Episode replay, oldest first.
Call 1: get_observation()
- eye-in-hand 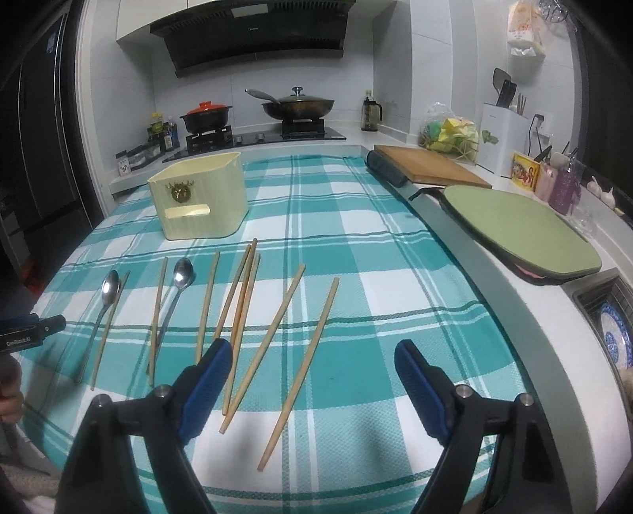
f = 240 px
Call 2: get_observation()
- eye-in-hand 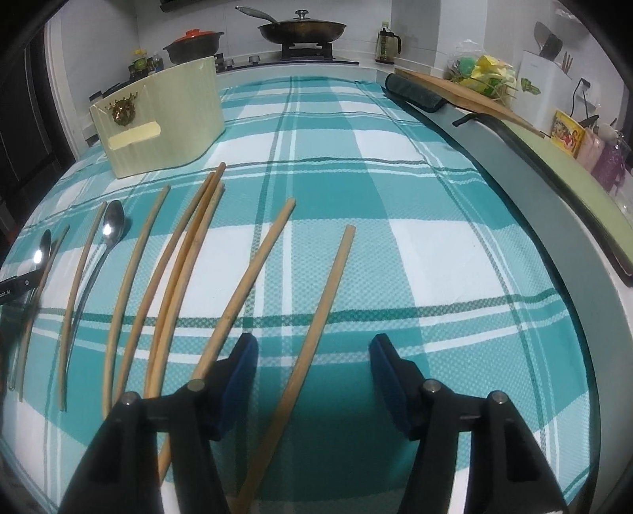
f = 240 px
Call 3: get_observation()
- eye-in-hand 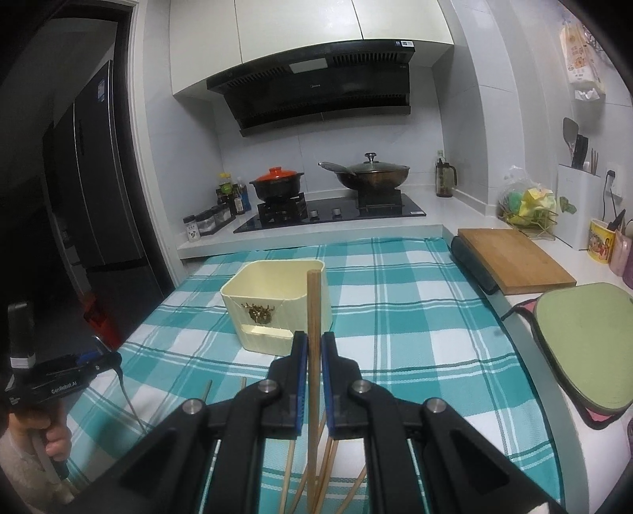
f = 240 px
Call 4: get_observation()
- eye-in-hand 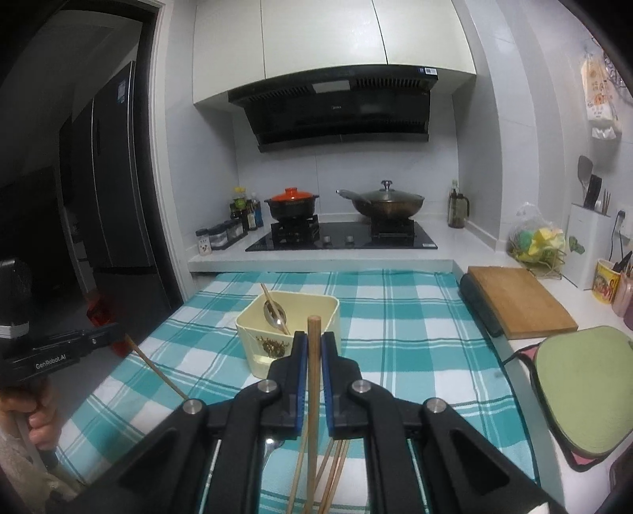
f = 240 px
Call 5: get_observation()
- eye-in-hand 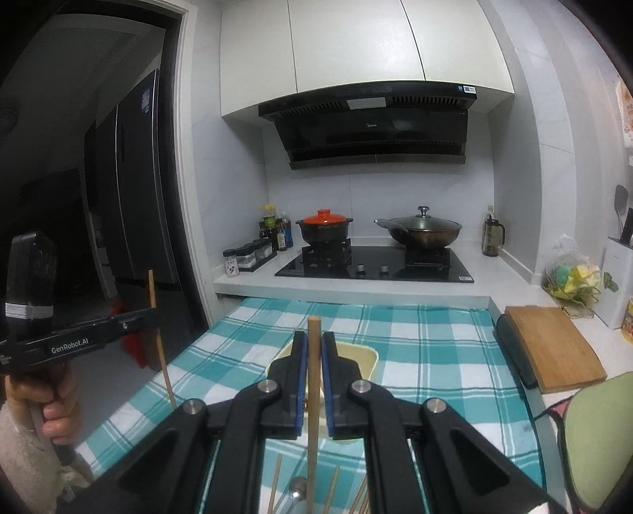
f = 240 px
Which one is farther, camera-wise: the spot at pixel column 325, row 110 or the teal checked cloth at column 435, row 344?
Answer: spot at pixel column 325, row 110
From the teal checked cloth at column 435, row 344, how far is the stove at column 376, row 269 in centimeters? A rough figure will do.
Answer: 42
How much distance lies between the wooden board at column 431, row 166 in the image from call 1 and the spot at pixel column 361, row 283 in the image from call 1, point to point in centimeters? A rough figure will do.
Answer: 38
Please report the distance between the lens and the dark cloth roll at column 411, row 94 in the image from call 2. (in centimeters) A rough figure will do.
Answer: 34
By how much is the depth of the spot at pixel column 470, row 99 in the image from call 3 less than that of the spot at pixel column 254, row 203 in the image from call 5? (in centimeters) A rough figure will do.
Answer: 62
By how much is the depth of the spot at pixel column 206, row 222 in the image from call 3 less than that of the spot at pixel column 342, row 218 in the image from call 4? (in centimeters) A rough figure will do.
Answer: 31
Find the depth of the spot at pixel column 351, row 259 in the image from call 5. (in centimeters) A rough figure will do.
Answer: 104
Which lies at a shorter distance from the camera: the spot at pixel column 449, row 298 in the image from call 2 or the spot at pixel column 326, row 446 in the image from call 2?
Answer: spot at pixel column 326, row 446 in the image from call 2
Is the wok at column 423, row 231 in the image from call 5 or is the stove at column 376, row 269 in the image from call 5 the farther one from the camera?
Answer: stove
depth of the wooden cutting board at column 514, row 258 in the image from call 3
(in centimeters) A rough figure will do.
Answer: 39
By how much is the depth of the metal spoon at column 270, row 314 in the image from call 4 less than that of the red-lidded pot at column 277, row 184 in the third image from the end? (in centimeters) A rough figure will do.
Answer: 50
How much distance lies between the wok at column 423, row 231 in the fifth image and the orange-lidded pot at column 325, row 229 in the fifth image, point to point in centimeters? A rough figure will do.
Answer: 39
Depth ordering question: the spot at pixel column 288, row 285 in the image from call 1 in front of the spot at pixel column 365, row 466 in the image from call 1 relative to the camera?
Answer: no
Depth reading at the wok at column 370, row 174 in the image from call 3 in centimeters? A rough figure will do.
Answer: 82
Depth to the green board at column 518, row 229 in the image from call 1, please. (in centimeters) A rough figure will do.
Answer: 27
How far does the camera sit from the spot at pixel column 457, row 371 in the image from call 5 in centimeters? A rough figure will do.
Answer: 43
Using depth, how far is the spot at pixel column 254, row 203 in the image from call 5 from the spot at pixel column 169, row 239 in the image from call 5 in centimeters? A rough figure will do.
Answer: 50
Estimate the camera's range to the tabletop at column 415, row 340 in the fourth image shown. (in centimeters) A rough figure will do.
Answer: 47
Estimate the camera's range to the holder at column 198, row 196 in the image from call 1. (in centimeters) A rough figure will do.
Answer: 35
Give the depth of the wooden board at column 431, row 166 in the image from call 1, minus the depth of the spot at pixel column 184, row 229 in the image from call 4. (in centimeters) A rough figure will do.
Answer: -43
